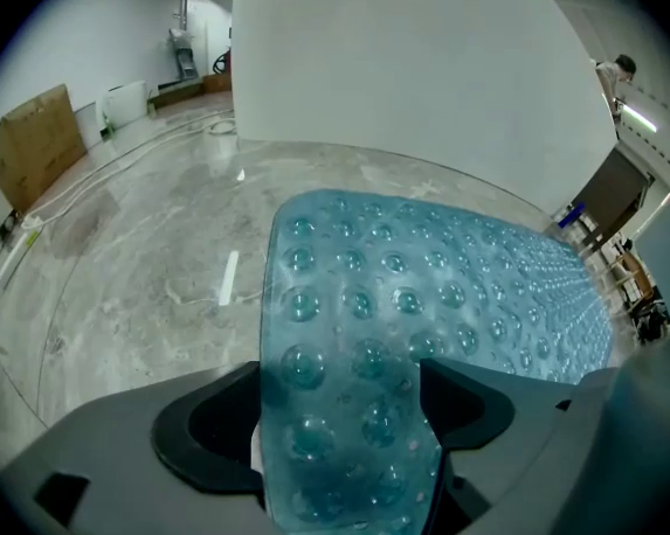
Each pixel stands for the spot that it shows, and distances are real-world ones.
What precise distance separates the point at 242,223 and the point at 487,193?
0.548 meters

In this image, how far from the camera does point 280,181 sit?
0.730 ft

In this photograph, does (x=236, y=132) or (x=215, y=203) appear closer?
(x=215, y=203)

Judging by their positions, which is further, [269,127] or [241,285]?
[269,127]

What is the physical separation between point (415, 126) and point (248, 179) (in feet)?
1.174

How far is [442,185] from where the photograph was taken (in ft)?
1.013

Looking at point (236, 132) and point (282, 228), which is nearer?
point (282, 228)

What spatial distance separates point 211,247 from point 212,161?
8.34 inches

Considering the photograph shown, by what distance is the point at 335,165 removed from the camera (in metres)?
0.273

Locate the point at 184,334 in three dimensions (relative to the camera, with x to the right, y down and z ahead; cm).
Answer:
(-11.1, 4.8, 10.2)

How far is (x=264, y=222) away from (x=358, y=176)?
6.58 inches

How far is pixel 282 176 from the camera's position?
23.0cm

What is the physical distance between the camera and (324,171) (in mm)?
255

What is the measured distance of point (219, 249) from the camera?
0.482 ft

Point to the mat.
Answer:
(429, 294)

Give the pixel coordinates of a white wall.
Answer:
(406,61)

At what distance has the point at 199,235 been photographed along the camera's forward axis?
0.502 ft

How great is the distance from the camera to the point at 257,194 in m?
0.200

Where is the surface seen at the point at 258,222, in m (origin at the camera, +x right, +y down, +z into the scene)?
(-0.078, -0.047, 0.173)
